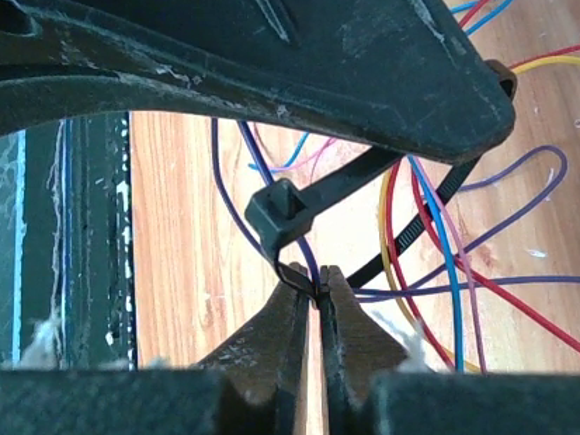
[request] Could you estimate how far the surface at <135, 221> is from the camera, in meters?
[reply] 0.338 m.
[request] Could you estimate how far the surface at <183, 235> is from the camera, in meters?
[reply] 0.312 m.
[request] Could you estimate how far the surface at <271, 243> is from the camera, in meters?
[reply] 0.091 m.
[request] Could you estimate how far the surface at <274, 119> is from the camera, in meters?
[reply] 0.094 m.
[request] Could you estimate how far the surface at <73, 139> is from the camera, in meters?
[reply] 0.395 m.
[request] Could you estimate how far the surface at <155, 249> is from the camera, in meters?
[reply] 0.325 m.
